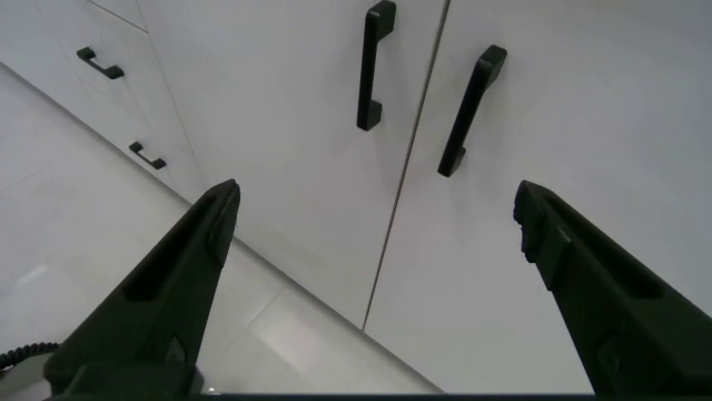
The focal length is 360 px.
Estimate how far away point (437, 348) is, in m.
0.524
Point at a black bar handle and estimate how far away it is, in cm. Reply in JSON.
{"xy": [491, 61], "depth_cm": 20.9}
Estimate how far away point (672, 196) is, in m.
0.210
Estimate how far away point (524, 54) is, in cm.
21.1
